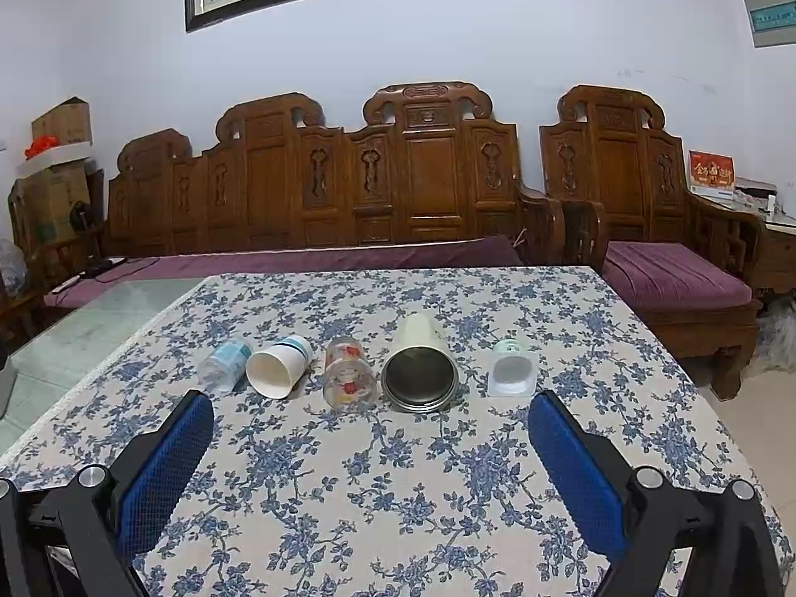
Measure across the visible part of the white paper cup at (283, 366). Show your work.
Physical size ~ 6.3 cm
Edges: (260, 350), (300, 378)
Size in pixels = sqrt((300 - 260)**2 + (378 - 350)**2) = 49 px
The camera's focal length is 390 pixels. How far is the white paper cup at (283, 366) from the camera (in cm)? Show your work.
Distance from the camera = focal length * physical size / size in pixels = 390 * 6.3 / 49 = 50.1 cm
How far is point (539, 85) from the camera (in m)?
1.32
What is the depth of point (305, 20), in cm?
139.2
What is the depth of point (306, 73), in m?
1.48
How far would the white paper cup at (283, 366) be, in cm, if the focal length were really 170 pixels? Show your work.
Distance from the camera = focal length * physical size / size in pixels = 170 * 6.3 / 49 = 21.9 cm
